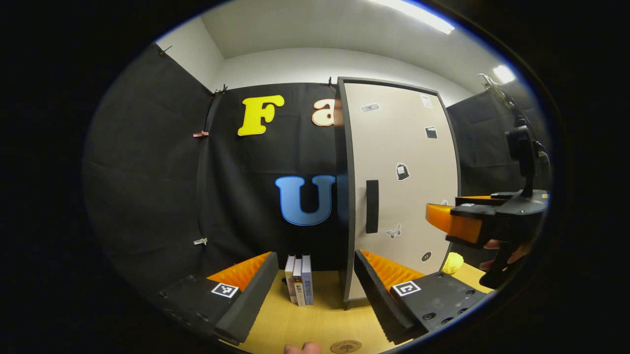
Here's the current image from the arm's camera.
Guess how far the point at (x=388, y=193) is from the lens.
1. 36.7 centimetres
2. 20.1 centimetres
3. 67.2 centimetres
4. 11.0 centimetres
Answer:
1
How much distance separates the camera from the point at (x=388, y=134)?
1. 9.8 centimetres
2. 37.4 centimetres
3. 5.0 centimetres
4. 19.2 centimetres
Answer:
2
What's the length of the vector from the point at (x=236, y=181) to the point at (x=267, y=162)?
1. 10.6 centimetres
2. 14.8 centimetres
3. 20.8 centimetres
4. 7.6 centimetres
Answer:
3
